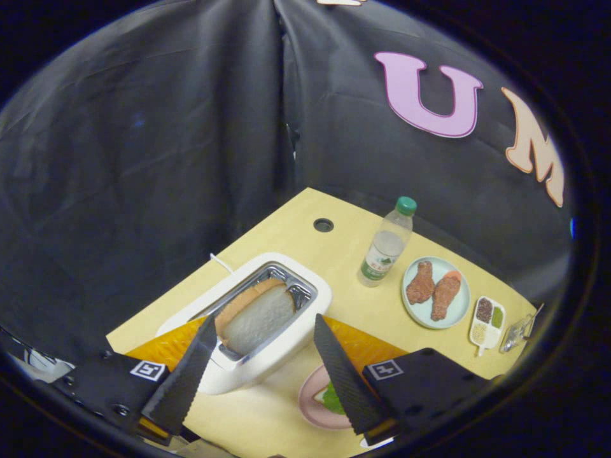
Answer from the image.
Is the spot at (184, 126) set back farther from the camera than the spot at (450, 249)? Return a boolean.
false

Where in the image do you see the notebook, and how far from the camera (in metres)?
not in the image

